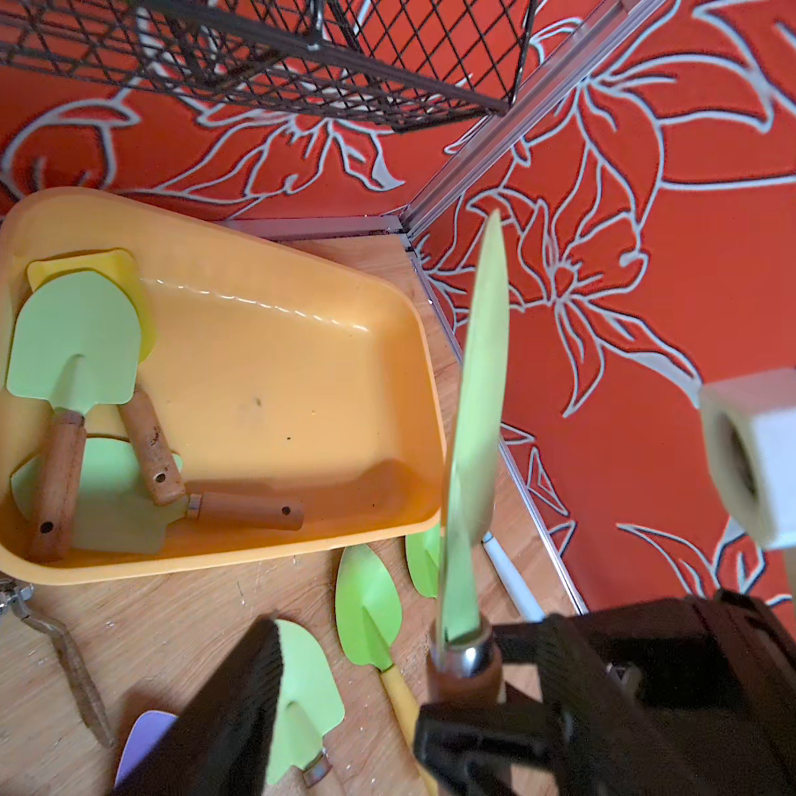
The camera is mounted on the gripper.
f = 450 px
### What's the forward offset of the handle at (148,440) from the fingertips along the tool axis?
Still 208 mm.

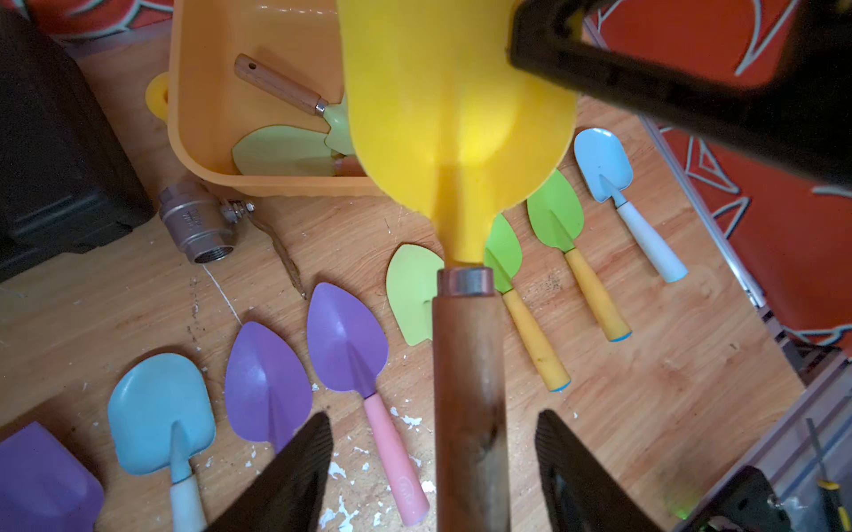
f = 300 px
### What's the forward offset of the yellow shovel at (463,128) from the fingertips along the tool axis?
Still 52 mm.

